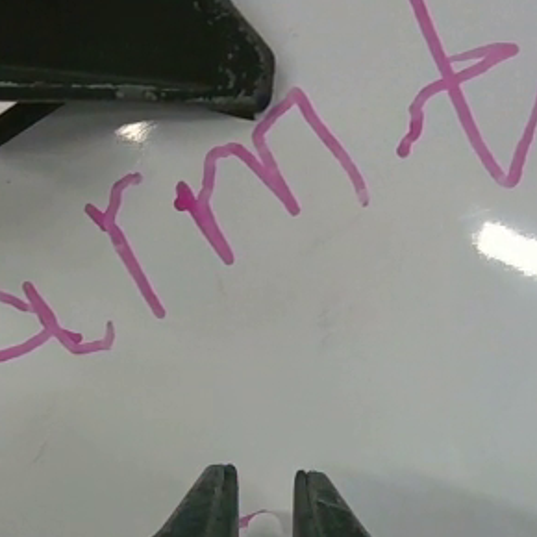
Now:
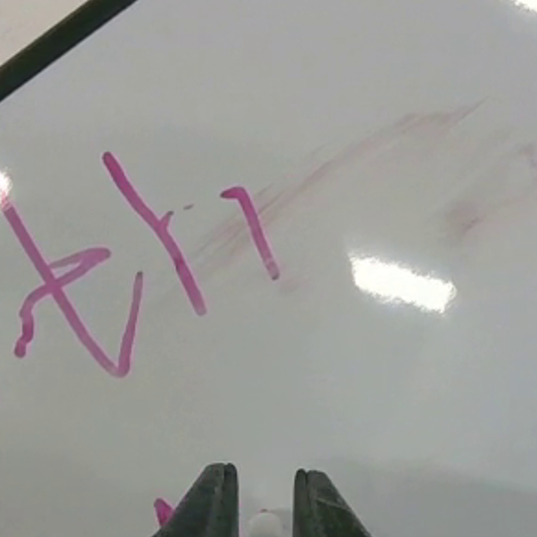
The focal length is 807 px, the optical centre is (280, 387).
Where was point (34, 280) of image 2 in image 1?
[430, 73]
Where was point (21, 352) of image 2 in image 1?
[404, 152]
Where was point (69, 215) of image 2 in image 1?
[480, 4]
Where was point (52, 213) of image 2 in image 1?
[462, 0]
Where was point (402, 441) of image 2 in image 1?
out of view
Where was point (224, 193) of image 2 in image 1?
out of view
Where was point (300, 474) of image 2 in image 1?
on the gripper
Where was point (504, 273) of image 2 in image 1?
out of view
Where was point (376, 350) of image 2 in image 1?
out of view
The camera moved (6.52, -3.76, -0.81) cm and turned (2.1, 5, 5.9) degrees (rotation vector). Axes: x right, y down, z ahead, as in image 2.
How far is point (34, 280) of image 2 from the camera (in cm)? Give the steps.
Same point in image 1: (430, 73)
Lens distortion: small
With the camera's turn undone = (430, 73) rotated by (-2.1, -5, -5.9) degrees = (326, 100)
Disparity in x = 326 - 34 = 292 px
Pixels from centre = 326 - 280 = 46 px
Depth = (focal length * move right - pixels from centre * move ahead) / disparity = (807 * 6.52 - 46 * (-0.81)) / 292 = (5261.64 - (-37.26)) / 292 = 5298.9 / 292 = 18.1 cm
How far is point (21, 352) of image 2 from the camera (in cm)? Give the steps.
Same point in image 1: (404, 152)
Lens distortion: small
With the camera's turn undone = (404, 152) rotated by (-2.1, -5, -5.9) degrees = (309, 178)
Disparity in x = 309 - 21 = 288 px
Pixels from centre = 309 - 280 = 29 px
Depth = (focal length * move right - pixels from centre * move ahead) / disparity = (807 * 6.52 - 29 * (-0.81)) / 288 = (5261.64 - (-23.49)) / 288 = 5285.13 / 288 = 18.4 cm
